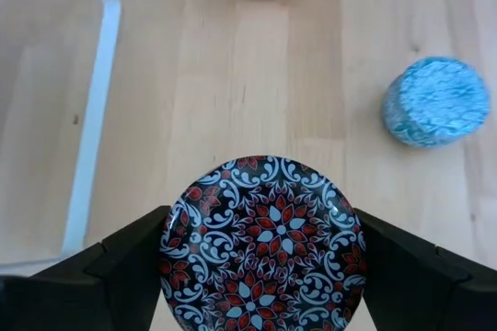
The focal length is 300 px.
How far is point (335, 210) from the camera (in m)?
0.087
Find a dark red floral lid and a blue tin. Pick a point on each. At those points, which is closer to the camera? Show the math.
Dark red floral lid: pixel (261, 260), depth ≈ 8.7 cm
Blue tin: pixel (435, 107), depth ≈ 21.1 cm
Compare the depths: 8.7 < 21.1
Closer: dark red floral lid
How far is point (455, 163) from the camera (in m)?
0.243
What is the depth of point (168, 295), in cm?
8.7
